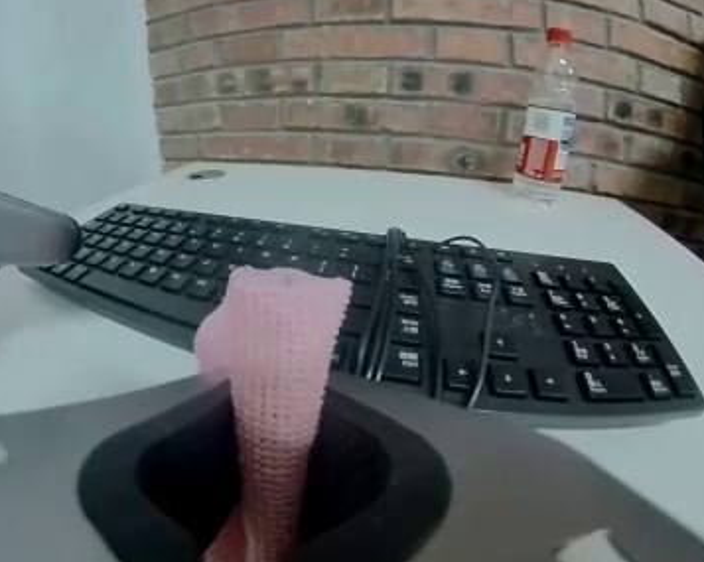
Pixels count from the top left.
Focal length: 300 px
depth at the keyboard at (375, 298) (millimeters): 155
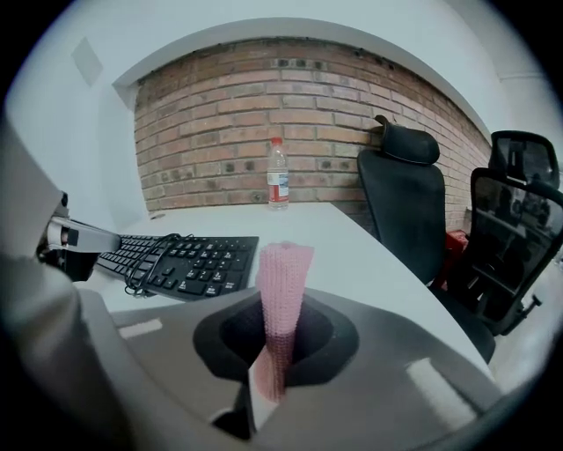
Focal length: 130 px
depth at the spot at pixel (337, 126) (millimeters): 422
